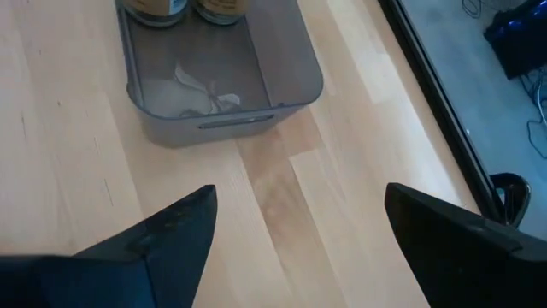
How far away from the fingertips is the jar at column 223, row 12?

Roughly 23.0 centimeters

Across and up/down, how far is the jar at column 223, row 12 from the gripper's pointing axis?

5.8 centimeters left and 8.9 centimeters up

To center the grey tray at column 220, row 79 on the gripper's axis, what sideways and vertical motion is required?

6.2 centimeters left and 2.7 centimeters up

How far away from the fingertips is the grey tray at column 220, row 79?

Roughly 19.9 centimeters

